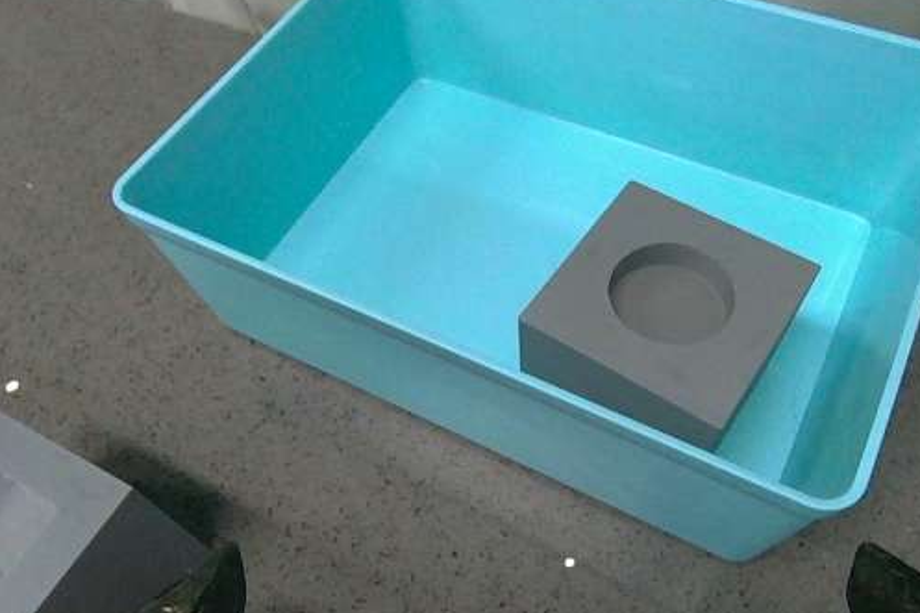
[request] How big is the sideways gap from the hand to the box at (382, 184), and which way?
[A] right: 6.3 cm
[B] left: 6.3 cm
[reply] B
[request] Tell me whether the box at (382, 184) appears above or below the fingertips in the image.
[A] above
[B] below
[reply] A
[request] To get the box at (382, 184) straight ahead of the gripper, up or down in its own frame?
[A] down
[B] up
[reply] A
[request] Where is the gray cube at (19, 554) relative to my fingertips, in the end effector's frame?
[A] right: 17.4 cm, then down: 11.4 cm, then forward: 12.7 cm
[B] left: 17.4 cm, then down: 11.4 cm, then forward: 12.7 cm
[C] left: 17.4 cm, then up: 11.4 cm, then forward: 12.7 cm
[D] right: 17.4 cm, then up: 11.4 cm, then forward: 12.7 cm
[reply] B
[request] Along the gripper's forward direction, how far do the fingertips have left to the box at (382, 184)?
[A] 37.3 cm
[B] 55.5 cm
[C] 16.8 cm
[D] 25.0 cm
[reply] A
